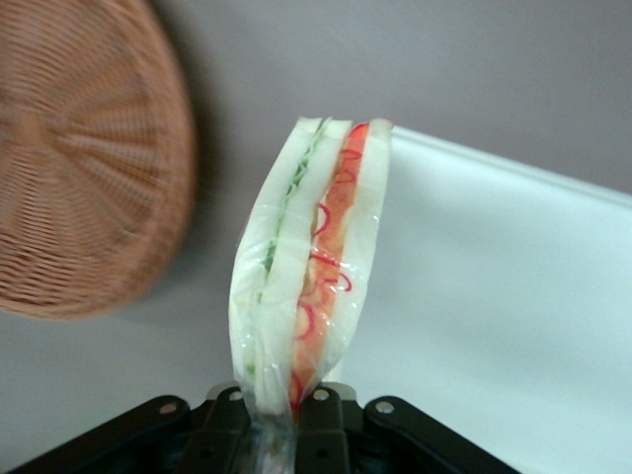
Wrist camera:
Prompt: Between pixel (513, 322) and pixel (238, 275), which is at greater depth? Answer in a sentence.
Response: As for pixel (513, 322) and pixel (238, 275), the farther away is pixel (513, 322).

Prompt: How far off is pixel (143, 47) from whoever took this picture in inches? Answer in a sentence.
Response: The estimated depth of pixel (143, 47) from the camera is 9 inches.

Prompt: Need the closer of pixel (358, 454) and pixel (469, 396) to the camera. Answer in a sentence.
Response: Weighing pixel (358, 454) against pixel (469, 396) for camera distance, the nearer is pixel (358, 454).

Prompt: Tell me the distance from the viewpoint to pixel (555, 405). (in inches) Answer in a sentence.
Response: The camera is separated from pixel (555, 405) by 12 inches.

